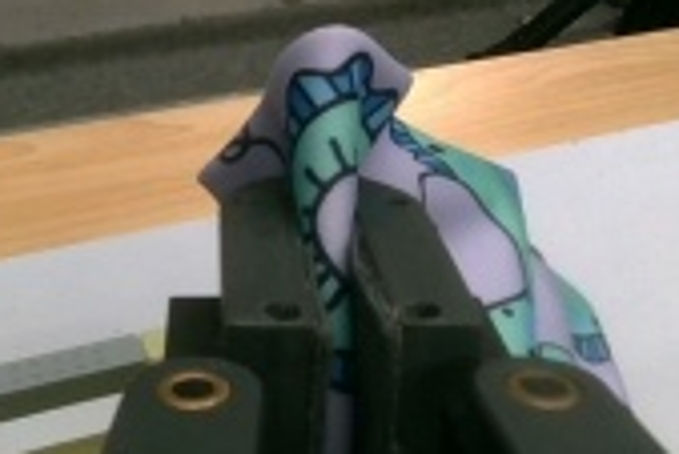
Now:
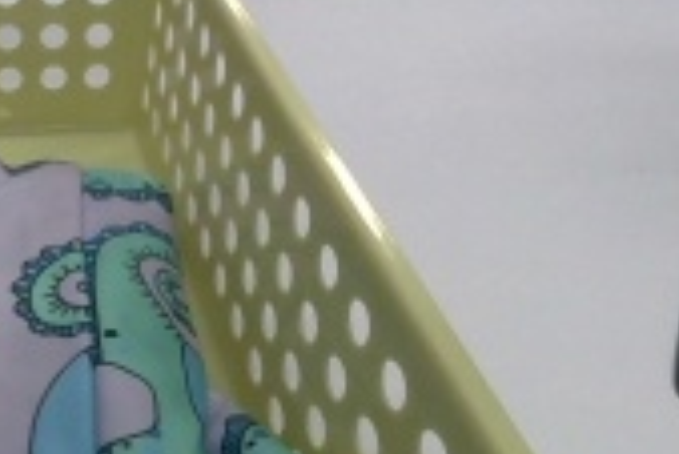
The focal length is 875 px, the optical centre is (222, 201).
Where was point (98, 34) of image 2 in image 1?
hidden
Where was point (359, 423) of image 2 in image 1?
out of view
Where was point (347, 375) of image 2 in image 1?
out of view
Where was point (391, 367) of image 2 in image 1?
out of view
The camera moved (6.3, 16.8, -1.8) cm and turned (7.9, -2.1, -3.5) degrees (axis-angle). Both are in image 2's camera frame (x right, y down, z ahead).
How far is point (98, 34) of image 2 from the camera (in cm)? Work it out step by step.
Same point in image 1: hidden, so can't triangulate
Depth: about 30.4 cm
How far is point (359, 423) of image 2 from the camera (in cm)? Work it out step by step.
Same point in image 1: out of view, so can't triangulate
Depth: about 16.4 cm
